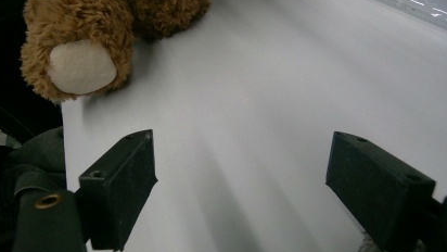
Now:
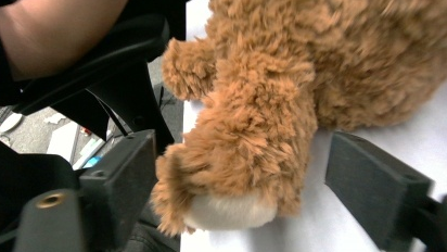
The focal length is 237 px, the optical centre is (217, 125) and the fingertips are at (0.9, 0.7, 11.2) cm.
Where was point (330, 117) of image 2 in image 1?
[148, 22]
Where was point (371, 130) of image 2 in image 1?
[180, 32]
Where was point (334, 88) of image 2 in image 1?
out of view
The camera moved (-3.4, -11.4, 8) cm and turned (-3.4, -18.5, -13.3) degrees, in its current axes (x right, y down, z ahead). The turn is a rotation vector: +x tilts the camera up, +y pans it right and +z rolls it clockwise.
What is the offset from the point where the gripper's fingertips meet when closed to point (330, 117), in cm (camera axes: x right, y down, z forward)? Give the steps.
Match in image 1: (148, 22)
Lens distortion: small
Without the rotation = (148, 22) rotated by (3.4, 18.5, 13.3) degrees = (252, 3)
Shift in y = 3 − 117 = -114 px
Pixels from centre = 3 − 125 = -122 px
Depth = (focal length × move down − pixels from centre × move ahead) / shift = (237 × (-11.4) − (-122) × 8) / (-114) = (-2701.8 − (-976)) / (-114) = -1725.8 / (-114) = 15.1 cm
Right of the camera = (x − centre x) × depth / focal length = (330 − 217) × 15.1 / 237 = 7.2 cm
Down from the camera = (y − centre y) × depth / focal length = (117 − 125) × 15.1 / 237 = -0.5 cm
Offset = (right, down, depth) − fingertips = (7.2, -0.5, 15.1) − (0.9, 0.7, 11.2) = (6.3, -1.2, 3.9) cm
If I closed now, would that point be between the fingertips? no
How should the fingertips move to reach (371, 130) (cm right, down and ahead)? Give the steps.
Match in image 1: (180, 32)
Lens distortion: small
Without the rotation = (180, 32) rotated by (3.4, 18.5, 13.3) degrees = (282, 16)
Shift in y = 16 − 130 = -114 px
Pixels from centre = 16 − 125 = -109 px
Depth = (focal length × move down − pixels from centre × move ahead) / shift = (237 × (-11.4) − (-109) × 8) / (-114) = (-2701.8 − (-872)) / (-114) = -1829.8 / (-114) = 16.1 cm
Right of the camera = (x − centre x) × depth / focal length = (371 − 217) × 16.1 / 237 = 10.5 cm
Down from the camera = (y − centre y) × depth / focal length = (130 − 125) × 16.1 / 237 = 0.3 cm
Offset = (right, down, depth) − fingertips = (10.5, 0.3, 16.1) − (0.9, 0.7, 11.2) = (9.6, -0.4, 4.9) cm
If I closed now, would that point be between the fingertips? no
